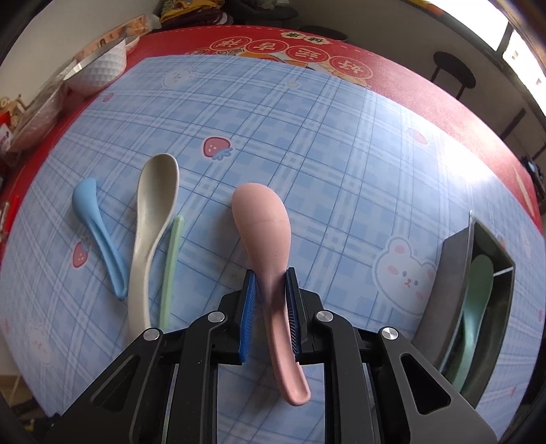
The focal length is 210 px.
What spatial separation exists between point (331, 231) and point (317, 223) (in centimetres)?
1.1

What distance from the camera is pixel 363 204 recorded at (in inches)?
5.93

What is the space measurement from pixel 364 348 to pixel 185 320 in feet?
0.350

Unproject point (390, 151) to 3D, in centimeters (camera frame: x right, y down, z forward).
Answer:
(11.9, -7.4, 17.3)

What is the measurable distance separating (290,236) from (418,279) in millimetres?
108

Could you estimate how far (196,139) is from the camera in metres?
0.173

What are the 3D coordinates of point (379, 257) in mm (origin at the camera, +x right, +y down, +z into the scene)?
(79, 22, 136)

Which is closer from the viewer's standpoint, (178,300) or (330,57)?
(178,300)

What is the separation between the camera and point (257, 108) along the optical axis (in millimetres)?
188

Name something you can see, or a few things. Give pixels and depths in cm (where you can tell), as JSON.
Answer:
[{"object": "green utensil handle", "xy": [171, 260], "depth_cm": 12.9}, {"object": "pink spoon", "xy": [262, 219], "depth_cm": 12.4}, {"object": "cream spoon", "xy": [154, 212], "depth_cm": 13.4}, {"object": "blue spoon", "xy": [99, 232], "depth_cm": 13.1}, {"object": "grey metal utensil holder", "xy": [454, 283]}, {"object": "blue checked mat", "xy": [307, 137], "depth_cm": 17.4}]

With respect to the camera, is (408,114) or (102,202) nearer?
(102,202)

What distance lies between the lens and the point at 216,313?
8.0cm

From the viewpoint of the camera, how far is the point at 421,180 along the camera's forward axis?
16.2 centimetres

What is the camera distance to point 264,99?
195mm

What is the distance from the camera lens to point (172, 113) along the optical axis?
0.621 feet

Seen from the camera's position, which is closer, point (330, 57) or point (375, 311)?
point (375, 311)

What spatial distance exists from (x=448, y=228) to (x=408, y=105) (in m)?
0.187

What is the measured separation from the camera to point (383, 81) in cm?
23.1
